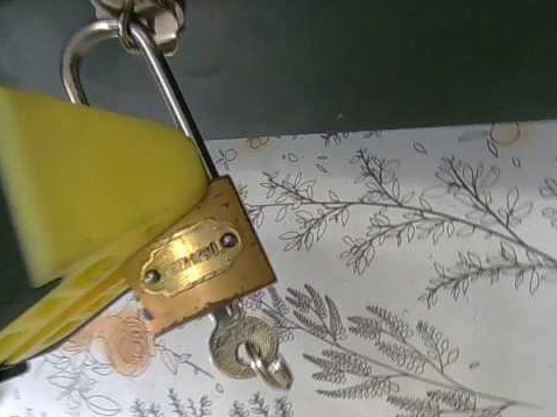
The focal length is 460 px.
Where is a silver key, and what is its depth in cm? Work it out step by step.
Position in the image: (239, 327)
Opposite edges: (209, 342), (279, 342)
Apparent size = 279 - 209 = 70 px
Physical size ≈ 1.6 cm
Depth = focal length × physical size / apparent size = 460 × 1.6 / 70 = 10.5 cm
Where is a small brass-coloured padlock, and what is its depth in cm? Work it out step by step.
Position in the image: (209, 261)
Opposite edges: (128, 283), (252, 227)
Apparent size = √((252 - 128)² + (283 - 227)²) = 136 px
Physical size ≈ 2.9 cm
Depth = focal length × physical size / apparent size = 460 × 2.9 / 136 = 9.8 cm
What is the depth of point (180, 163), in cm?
9.1
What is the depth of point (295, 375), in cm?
17.0
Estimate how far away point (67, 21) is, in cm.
12.5
